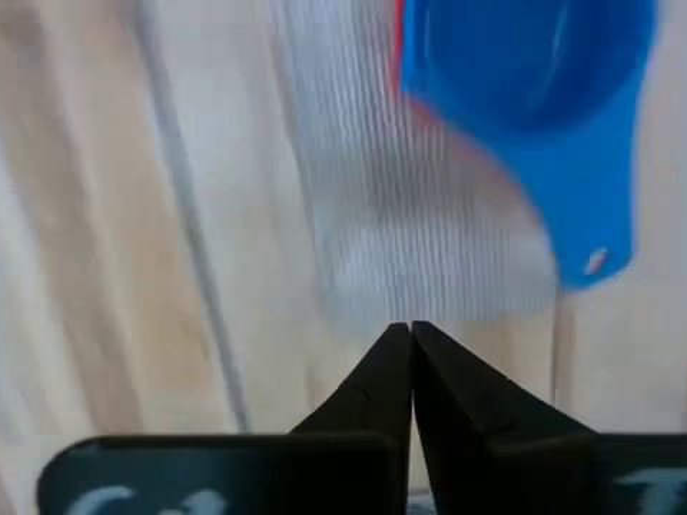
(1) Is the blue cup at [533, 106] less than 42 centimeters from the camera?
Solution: yes
